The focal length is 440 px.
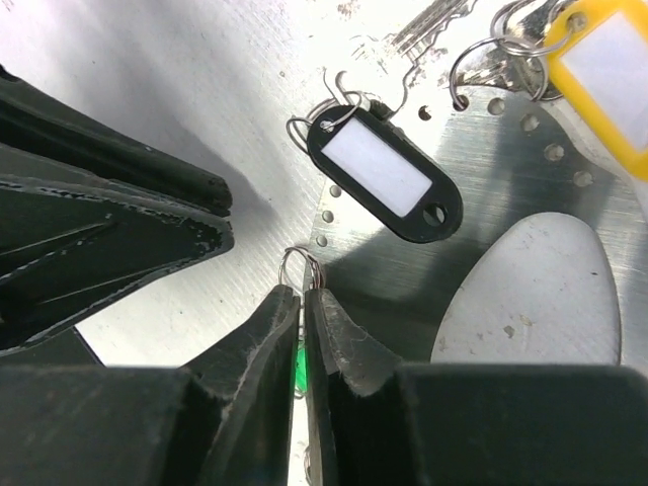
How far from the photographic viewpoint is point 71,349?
0.921ft

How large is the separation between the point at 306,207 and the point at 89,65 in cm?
11.9

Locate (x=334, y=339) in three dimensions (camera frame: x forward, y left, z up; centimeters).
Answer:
(9.4, -0.2, -2.1)

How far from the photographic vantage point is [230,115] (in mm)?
161

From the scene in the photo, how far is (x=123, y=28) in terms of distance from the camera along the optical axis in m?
0.171

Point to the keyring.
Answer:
(543, 49)

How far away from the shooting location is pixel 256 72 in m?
0.150

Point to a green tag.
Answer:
(300, 367)

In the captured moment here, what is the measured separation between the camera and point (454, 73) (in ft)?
0.397

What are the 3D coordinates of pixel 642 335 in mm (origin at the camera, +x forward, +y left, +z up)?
(121, -86, -25)

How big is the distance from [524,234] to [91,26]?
18.5 centimetres

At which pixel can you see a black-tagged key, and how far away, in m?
[384,172], 0.125 m

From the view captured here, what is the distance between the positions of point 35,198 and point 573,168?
14.2 cm

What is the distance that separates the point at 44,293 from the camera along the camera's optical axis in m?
0.132

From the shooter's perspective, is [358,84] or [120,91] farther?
[120,91]

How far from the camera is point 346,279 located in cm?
16.0

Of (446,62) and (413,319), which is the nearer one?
(446,62)

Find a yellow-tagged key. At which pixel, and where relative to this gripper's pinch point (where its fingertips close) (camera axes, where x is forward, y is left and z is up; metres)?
(630, 86), offset (-0.045, -0.080, 0.055)

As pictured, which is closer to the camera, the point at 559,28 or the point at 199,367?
the point at 199,367

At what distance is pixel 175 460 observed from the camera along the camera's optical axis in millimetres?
37
